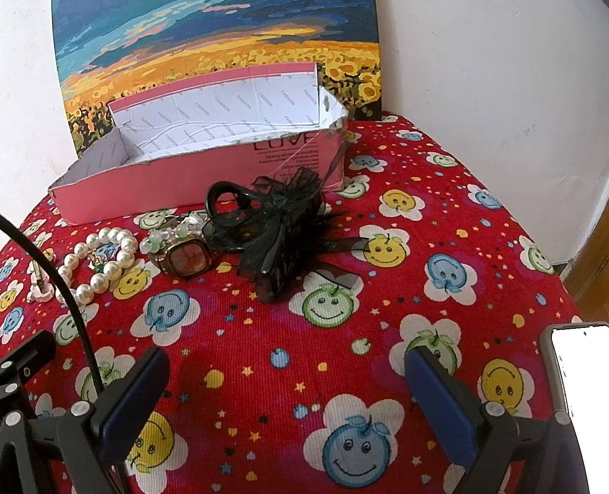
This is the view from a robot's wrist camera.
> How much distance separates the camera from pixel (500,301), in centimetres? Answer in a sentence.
The z-distance from the camera to pixel (500,301) is 13.4 centimetres.
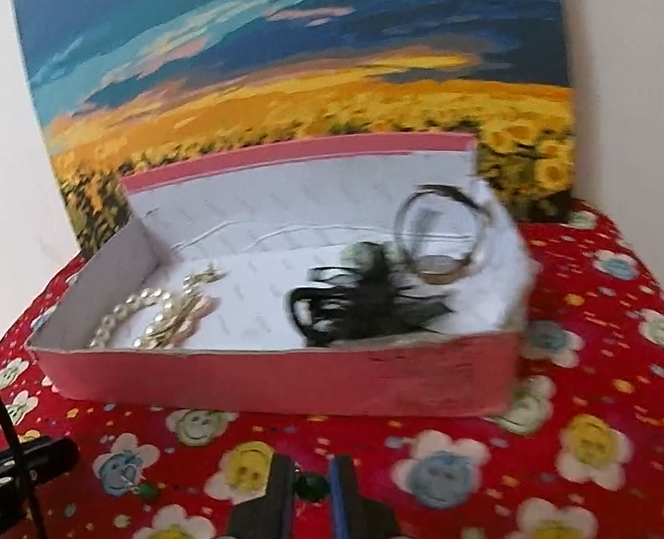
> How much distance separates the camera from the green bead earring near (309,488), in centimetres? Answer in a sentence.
The z-distance from the camera to the green bead earring near (309,488) is 11.1 centimetres.
